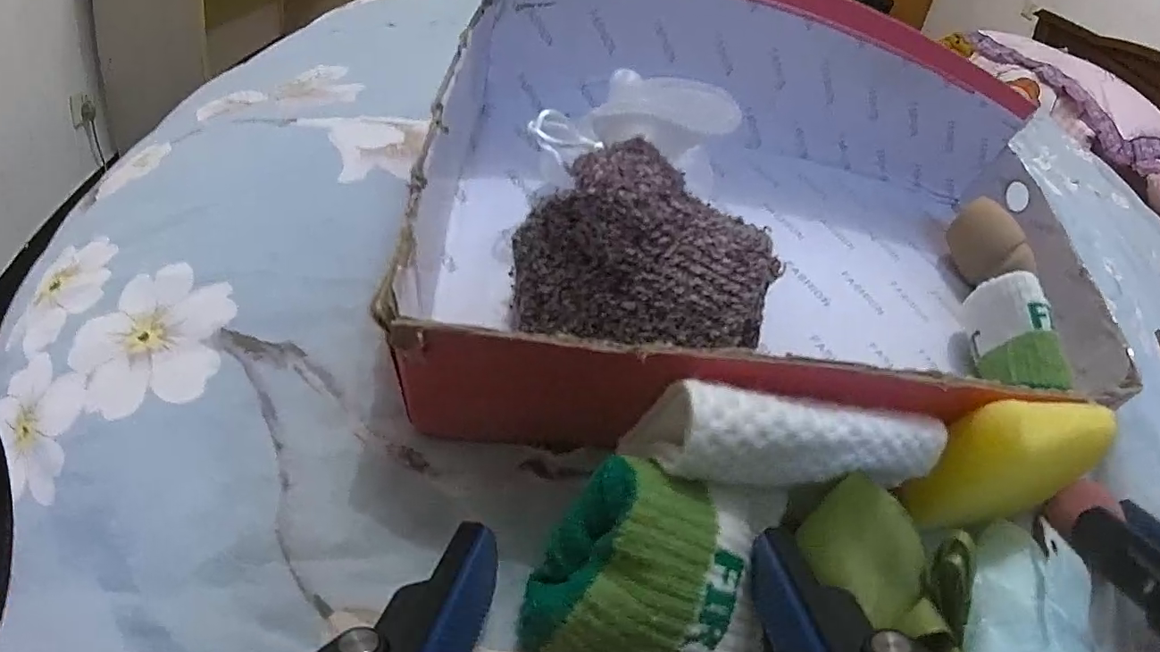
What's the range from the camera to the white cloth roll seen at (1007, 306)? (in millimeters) 168 mm.
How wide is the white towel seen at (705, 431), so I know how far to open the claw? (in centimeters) 1.8 cm.
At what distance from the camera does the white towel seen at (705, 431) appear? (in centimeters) 10.2 cm.
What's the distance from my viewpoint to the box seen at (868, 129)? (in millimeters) 232 mm.
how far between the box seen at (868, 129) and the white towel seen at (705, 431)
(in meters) 0.221 m.
